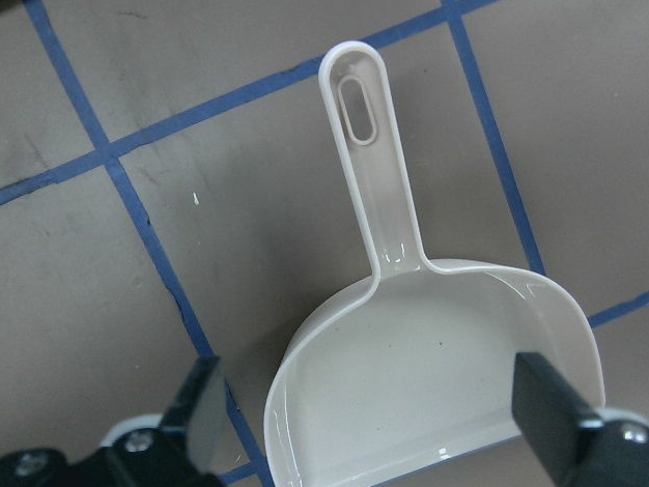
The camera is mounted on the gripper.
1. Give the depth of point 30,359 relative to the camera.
about 0.33 meters
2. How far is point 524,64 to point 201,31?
about 0.21 meters
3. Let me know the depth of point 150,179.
about 0.31 meters
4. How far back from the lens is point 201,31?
about 0.30 meters
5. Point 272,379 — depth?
about 0.34 meters
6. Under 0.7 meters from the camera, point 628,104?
yes
